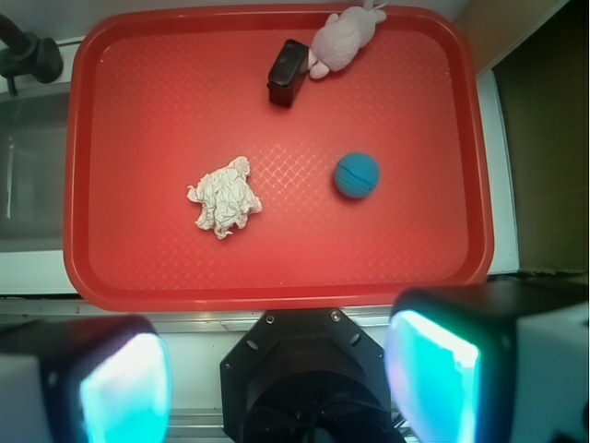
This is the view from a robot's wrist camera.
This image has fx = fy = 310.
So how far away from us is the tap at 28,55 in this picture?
about 10.1 in
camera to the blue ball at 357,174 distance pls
about 9.9 in
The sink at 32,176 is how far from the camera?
about 11.0 in
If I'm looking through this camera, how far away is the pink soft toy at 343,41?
about 10.4 in
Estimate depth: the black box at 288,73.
about 10.0 in
